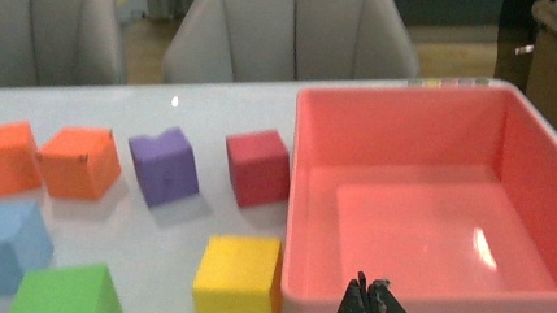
1. Estimate, in the real 3D scene, the distance from the purple cube near [164, 159] to the pink bin near [447, 194].
Around 314 millimetres.
2. Measure the width of the purple cube near [164, 159] from the image.
Around 61 millimetres.
3. In this picture, how far from the camera is the purple cube near [164, 159]?
Around 550 millimetres.
